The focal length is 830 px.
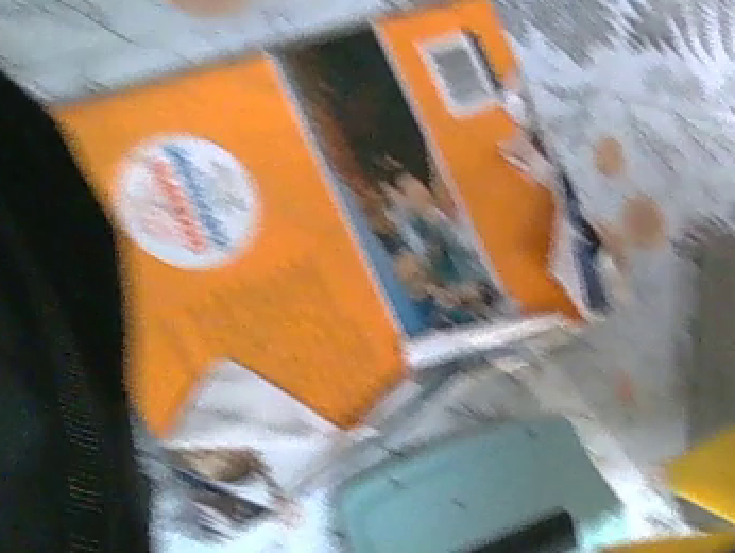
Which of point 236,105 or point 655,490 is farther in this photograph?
point 655,490

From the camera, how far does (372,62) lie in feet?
1.18

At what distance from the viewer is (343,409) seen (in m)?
0.32

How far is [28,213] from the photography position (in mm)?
211

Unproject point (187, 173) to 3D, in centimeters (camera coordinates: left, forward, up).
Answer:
(6.5, 31.5, 3.8)

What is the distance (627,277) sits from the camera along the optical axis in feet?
1.34

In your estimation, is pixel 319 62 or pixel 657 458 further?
pixel 657 458

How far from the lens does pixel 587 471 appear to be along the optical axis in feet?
1.14

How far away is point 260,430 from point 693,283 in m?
0.25

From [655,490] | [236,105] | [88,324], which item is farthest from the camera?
[655,490]

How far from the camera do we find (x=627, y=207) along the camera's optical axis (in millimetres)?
417

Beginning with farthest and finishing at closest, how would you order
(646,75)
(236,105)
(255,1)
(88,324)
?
1. (646,75)
2. (255,1)
3. (236,105)
4. (88,324)

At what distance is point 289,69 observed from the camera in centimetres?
34.1

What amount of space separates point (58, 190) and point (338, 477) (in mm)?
162

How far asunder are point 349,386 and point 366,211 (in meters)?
0.07

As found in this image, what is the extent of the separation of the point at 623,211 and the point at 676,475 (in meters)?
0.14

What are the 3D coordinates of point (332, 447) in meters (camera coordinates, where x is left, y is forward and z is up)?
(0.013, 0.311, -0.064)

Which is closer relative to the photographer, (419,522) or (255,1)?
(419,522)

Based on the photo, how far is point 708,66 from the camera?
46.3 cm

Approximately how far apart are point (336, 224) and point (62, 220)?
13.7 cm

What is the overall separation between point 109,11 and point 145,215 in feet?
0.27

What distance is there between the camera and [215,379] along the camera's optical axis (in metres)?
0.30

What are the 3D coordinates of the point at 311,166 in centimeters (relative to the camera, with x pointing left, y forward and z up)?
(2.2, 33.6, 4.3)
